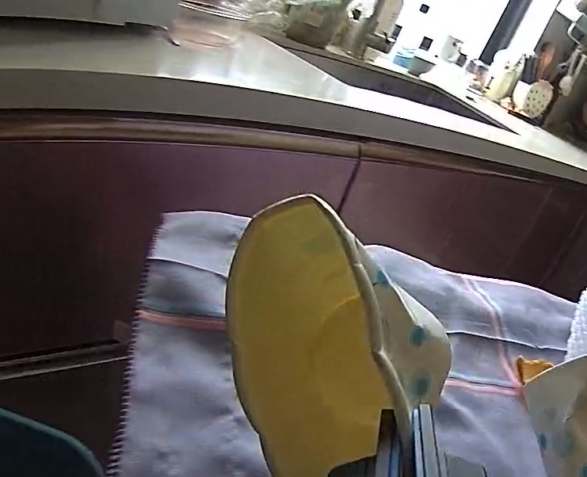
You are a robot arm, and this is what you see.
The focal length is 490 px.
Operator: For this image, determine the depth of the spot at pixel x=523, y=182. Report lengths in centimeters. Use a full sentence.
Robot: From the viewpoint of this photo, the spot at pixel x=523, y=182 is 102.2 cm away.
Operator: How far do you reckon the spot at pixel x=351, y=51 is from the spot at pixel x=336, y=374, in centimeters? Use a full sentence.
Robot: In the real scene, the spot at pixel x=351, y=51 and the spot at pixel x=336, y=374 are separated by 119.6 cm, point to point.
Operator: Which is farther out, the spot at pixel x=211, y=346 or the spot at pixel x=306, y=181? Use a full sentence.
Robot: Of the two, the spot at pixel x=211, y=346 and the spot at pixel x=306, y=181, the farther is the spot at pixel x=306, y=181.
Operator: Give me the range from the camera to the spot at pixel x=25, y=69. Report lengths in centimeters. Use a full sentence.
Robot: The estimated depth of the spot at pixel x=25, y=69 from the camera is 40.3 cm.
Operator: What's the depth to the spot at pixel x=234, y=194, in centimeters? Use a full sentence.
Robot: From the viewpoint of this photo, the spot at pixel x=234, y=194 is 63.7 cm away.
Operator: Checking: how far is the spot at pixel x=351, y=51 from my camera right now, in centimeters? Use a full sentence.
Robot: The range from the camera to the spot at pixel x=351, y=51 is 119.7 cm.
